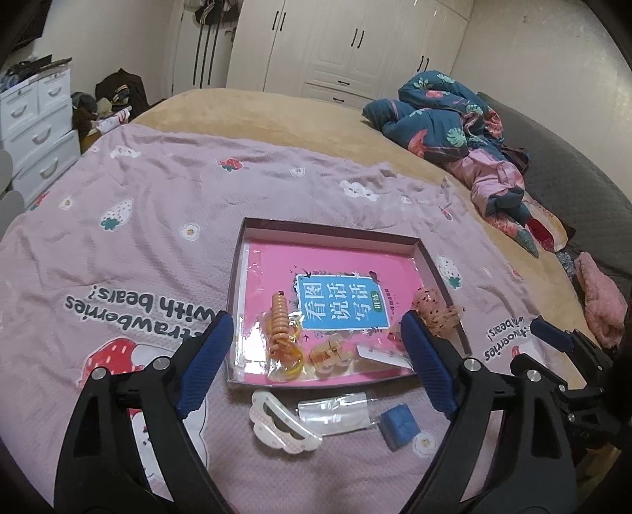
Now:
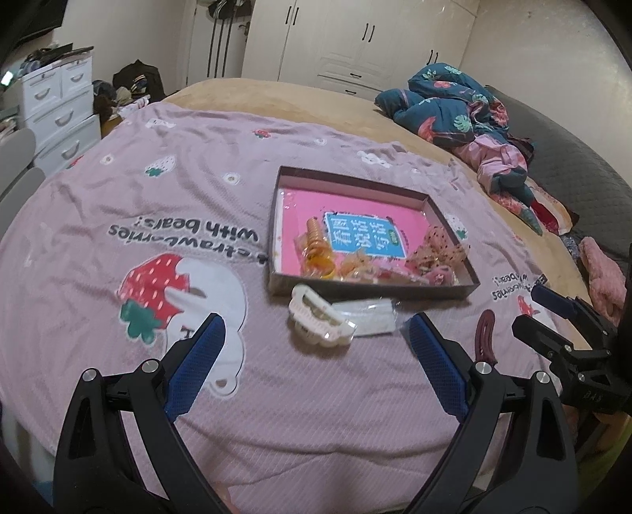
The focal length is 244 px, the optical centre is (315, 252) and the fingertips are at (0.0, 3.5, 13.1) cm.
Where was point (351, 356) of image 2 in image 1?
[319, 456]
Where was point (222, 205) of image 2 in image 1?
[177, 273]
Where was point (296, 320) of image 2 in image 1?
[256, 432]
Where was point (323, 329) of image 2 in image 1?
[285, 442]
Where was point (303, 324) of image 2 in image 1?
[264, 440]
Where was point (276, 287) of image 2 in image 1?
[235, 388]
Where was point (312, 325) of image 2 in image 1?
[273, 439]
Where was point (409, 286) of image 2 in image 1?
[387, 379]
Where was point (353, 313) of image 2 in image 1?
[322, 415]
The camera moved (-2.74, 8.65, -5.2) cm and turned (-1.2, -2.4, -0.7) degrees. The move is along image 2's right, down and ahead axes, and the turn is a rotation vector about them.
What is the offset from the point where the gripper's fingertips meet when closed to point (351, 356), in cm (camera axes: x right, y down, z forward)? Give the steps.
Match in image 1: (319, 456)
Lens distortion: too large to triangulate
Depth ≈ 22.7 cm
Right of the camera ≈ 3.6 cm
Down from the camera ≈ 10.4 cm
From the fingertips = (right, down, depth) - fingertips = (3.6, 10.4, 22.7) - (0.0, 3.5, 13.1) = (3.6, 6.9, 9.6) cm
Between the fingers? no
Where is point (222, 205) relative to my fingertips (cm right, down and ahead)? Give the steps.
Match in image 1: (177, 273)
Lens distortion: too large to triangulate
Depth ≈ 33.0 cm
Right of the camera ≈ -13.5 cm
Down from the camera ≈ -6.8 cm
From the fingertips = (right, down, depth) - fingertips = (-13.5, -6.8, 33.0) - (0.0, 3.5, 13.1) = (-13.5, -10.3, 19.9) cm
Between the fingers? no
